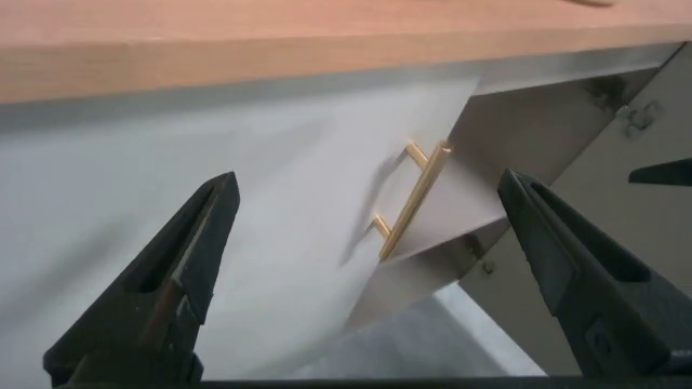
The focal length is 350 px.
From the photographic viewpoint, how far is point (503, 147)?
2.105 ft

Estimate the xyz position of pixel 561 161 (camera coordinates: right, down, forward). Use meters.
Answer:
(0.348, -0.061, 0.563)

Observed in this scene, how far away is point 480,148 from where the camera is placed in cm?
68.1

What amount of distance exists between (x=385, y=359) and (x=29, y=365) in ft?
2.27

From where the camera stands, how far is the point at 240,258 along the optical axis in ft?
0.79

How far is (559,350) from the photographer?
0.72 meters

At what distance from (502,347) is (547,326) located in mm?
204

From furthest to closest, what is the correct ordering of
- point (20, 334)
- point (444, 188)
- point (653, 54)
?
point (444, 188) → point (653, 54) → point (20, 334)

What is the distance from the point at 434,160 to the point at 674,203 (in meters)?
0.43

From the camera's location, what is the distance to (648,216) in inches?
18.81

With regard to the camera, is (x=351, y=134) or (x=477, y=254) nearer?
(x=351, y=134)

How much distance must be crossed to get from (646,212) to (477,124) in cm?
30.8

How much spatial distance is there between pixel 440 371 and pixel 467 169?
474mm

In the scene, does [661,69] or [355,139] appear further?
[661,69]

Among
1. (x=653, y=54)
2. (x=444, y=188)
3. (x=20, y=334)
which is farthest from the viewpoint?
(x=444, y=188)

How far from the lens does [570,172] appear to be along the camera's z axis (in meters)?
0.55

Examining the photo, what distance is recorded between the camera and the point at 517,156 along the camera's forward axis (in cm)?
62.3

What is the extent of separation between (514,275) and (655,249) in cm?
26.0

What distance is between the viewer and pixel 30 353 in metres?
0.19

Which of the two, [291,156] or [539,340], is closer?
[291,156]

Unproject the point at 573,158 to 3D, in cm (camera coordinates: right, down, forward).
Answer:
(35.6, -6.4, 54.4)

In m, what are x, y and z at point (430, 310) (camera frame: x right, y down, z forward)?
(0.210, 0.276, 0.866)

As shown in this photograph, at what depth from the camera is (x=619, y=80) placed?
1.519ft
